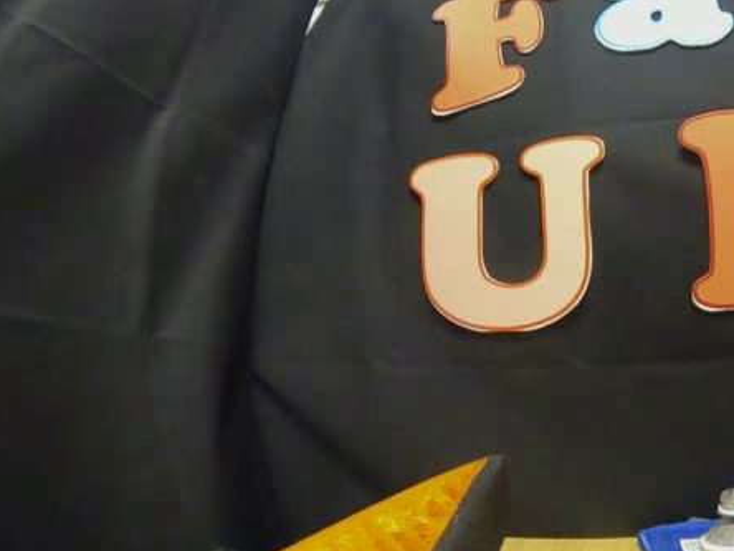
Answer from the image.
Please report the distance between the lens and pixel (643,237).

56.2 centimetres.

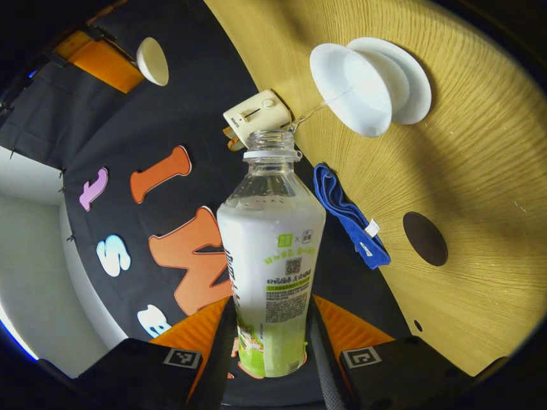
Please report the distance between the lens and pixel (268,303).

9.0 centimetres.

